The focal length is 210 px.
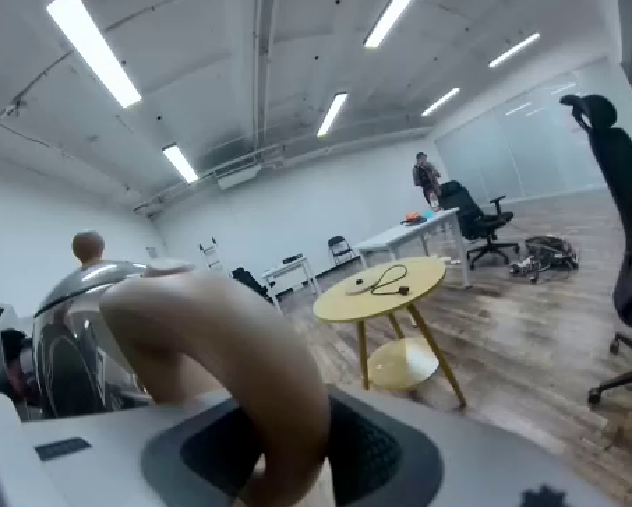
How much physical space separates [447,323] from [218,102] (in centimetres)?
404.7

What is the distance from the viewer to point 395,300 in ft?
2.314

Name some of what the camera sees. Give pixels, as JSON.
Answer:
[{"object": "tan curved handle", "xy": [260, 376]}]

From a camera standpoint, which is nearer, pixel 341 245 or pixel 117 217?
pixel 117 217

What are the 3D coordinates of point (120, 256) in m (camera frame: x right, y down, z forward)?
(-2.981, -0.041, 2.478)

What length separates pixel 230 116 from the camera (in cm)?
320.7

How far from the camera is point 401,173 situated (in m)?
6.016

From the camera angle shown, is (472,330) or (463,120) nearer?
(472,330)

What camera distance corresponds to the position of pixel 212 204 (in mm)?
4600

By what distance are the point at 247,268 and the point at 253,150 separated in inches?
108.08

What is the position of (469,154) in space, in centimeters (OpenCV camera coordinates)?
(424.7, -281.4, 503.2)

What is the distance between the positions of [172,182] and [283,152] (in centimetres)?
252.7

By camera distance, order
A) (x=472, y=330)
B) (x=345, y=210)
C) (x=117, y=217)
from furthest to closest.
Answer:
(x=345, y=210) > (x=117, y=217) > (x=472, y=330)

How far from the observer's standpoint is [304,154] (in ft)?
15.675

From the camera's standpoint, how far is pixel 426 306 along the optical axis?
1903 mm

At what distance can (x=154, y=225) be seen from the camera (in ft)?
13.605

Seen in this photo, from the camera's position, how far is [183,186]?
3812mm

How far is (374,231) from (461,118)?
13.322ft
